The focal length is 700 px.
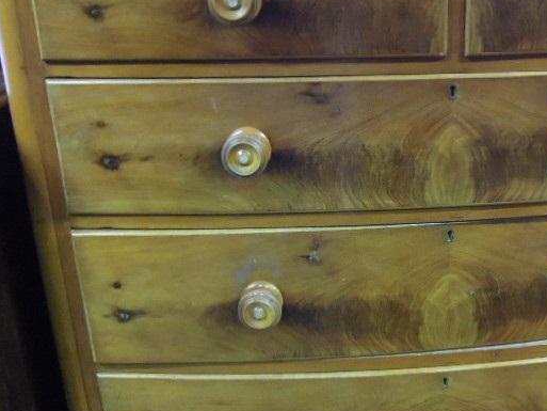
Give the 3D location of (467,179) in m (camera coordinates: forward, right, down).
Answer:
(0.76, 0.22, -0.03)

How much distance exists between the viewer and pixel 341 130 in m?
0.75

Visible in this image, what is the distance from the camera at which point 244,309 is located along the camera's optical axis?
0.79 m

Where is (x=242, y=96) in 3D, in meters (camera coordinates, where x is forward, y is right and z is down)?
(0.75, -0.03, -0.11)

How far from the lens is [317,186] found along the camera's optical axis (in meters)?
0.77

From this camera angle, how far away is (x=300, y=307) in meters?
0.82

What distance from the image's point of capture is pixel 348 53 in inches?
28.8

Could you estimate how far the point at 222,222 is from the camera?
0.80 meters

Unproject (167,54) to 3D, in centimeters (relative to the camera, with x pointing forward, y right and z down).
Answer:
(74, -10, -15)

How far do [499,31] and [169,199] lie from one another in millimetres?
395

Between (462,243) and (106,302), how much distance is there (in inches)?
16.5

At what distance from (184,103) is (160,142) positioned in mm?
50

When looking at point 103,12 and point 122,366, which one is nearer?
point 103,12

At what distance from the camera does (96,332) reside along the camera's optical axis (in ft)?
2.80

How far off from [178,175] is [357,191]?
0.64 feet

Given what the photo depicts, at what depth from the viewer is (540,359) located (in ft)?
2.75

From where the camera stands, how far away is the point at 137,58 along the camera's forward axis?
2.46ft

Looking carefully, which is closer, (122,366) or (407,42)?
(407,42)

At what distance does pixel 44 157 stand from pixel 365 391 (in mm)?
455

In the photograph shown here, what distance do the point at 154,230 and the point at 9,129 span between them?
0.87ft
